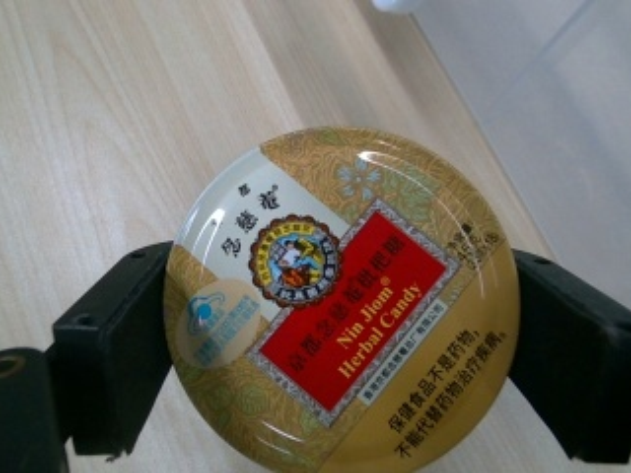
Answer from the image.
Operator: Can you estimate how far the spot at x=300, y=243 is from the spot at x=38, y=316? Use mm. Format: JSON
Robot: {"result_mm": 133}
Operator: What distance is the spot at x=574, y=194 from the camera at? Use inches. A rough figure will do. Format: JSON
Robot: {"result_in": 7}
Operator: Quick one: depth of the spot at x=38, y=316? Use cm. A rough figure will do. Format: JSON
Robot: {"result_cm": 15}
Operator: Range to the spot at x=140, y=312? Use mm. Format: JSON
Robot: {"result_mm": 71}
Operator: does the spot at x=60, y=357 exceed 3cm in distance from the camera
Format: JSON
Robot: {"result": true}
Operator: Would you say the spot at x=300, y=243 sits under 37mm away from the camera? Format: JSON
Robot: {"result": false}
